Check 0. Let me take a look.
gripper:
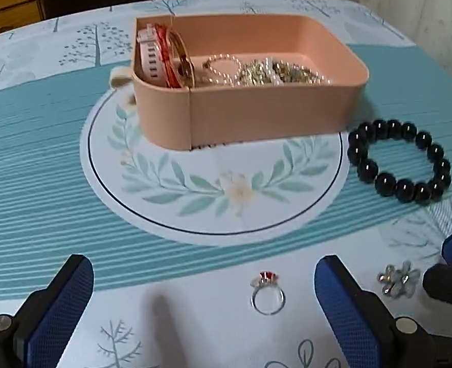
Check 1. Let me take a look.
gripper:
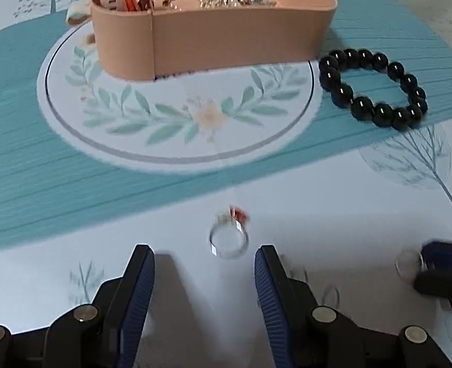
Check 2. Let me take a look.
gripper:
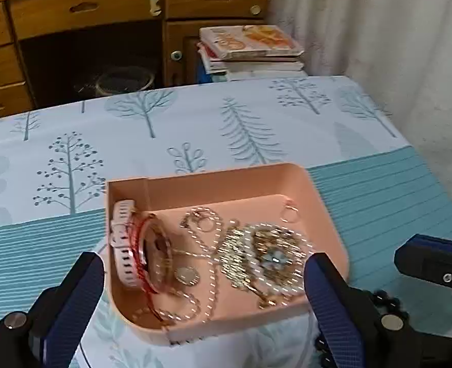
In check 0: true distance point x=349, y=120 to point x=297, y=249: 12 centimetres
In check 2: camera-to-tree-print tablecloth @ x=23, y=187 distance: 30 centimetres
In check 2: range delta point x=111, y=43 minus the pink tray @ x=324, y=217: 92 centimetres
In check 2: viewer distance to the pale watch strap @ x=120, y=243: 21 centimetres
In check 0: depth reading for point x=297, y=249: 17 centimetres
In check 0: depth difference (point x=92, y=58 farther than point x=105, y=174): 10 centimetres
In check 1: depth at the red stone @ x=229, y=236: 14 centimetres
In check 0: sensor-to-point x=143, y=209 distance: 18 centimetres
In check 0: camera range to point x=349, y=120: 23 centimetres
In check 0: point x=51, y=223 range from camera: 17 centimetres
